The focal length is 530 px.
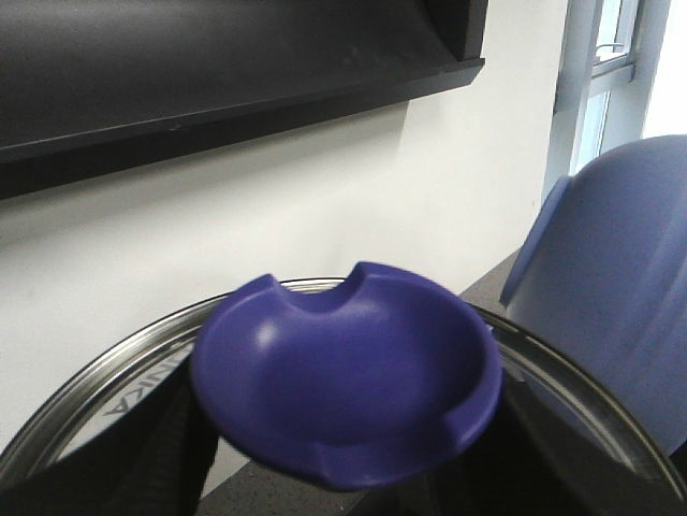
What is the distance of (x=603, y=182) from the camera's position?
0.782ft

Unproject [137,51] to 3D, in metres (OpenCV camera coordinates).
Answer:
(-0.103, -0.093, 0.267)

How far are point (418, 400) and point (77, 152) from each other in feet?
0.64

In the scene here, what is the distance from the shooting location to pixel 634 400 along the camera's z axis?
0.591ft

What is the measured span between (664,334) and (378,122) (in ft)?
1.16

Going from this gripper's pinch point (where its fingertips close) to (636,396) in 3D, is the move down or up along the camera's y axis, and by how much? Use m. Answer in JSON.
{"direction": "down", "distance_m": 0.021}

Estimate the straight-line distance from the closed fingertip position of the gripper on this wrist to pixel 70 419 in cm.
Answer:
8.4

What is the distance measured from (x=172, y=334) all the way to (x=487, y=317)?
11.3 cm

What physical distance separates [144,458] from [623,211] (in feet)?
0.67

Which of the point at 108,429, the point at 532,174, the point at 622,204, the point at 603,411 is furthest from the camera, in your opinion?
the point at 532,174

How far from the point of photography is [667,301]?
0.613 feet

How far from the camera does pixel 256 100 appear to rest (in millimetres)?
306

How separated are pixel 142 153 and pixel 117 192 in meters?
0.07

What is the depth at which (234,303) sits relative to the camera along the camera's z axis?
0.12 m

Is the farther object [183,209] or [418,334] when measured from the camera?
[183,209]

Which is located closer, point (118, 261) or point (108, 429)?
point (108, 429)

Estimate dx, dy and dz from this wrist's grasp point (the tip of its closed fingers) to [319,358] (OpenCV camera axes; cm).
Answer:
(-0.5, -0.6, 0.0)

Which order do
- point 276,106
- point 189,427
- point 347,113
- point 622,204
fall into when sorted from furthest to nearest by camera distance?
point 347,113
point 276,106
point 622,204
point 189,427

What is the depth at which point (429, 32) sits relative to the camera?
1.443 ft

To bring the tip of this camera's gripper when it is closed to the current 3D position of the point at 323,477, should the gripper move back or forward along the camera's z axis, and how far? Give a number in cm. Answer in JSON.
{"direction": "back", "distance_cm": 3.0}

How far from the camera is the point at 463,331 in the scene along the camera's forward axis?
0.12 metres

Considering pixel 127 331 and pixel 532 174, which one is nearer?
pixel 127 331

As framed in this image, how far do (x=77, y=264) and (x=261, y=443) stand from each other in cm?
26.6

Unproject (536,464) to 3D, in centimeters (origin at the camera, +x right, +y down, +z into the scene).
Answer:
(3.2, 3.8, 9.0)

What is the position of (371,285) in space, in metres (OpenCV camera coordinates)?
(0.007, 0.012, 0.130)

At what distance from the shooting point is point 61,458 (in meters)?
0.07

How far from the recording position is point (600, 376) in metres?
0.19
